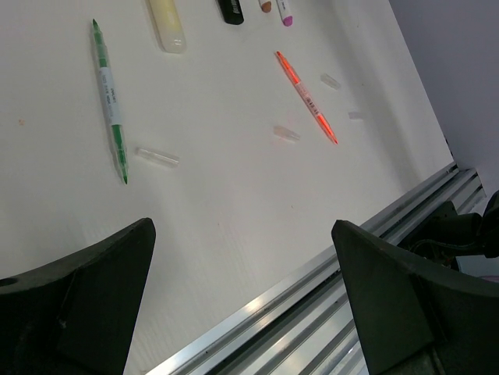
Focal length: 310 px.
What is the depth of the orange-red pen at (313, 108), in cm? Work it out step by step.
Real size ~ 13.7 cm
Edge pixels: (277, 51), (336, 143)
Size in pixels = sqrt((336 - 277)**2 + (143 - 51)**2) = 109 px
Distance from the camera = focal length * real size / size in pixels = 310 * 13.7 / 109 = 39.0 cm
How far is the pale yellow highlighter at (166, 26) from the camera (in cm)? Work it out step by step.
Real size ~ 2.2 cm
Edge pixels: (157, 29), (179, 22)
Size in pixels = sqrt((179 - 157)**2 + (29 - 22)**2) = 23 px
Distance from the camera = focal length * real size / size in pixels = 310 * 2.2 / 23 = 29.7 cm
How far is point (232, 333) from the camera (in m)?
0.26
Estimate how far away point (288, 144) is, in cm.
34.9
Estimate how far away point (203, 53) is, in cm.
30.7
